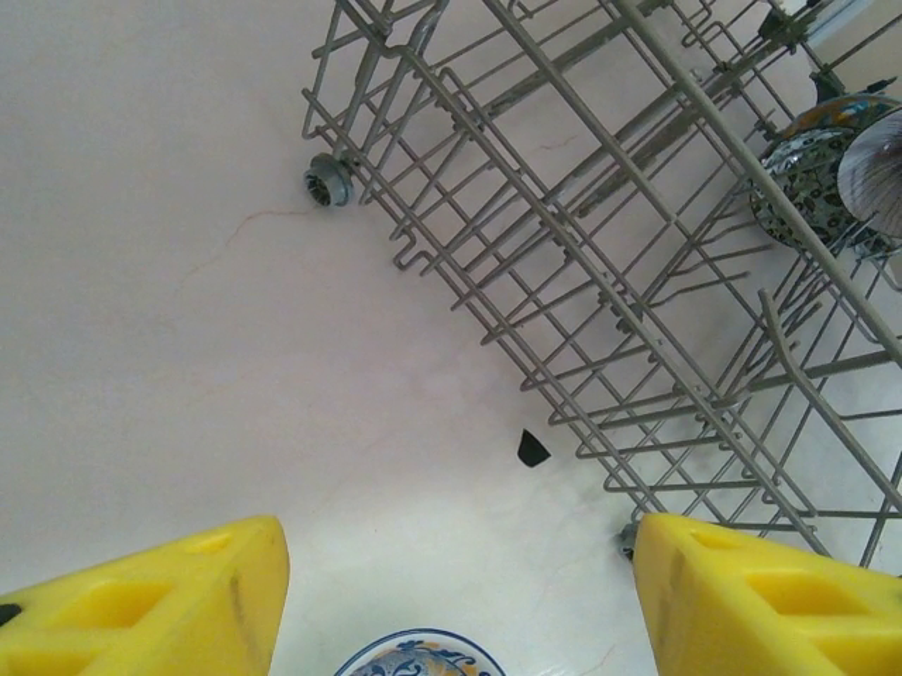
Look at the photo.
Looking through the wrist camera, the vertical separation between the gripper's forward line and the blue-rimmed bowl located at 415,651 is 203mm down.
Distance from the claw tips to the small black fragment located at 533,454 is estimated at 303mm.
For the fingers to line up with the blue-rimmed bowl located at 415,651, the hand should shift 22mm to the left.
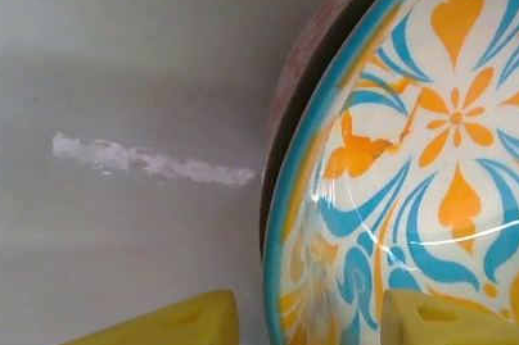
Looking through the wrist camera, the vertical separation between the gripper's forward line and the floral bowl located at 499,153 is 6mm up.
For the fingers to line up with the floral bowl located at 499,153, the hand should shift 52mm to the right.
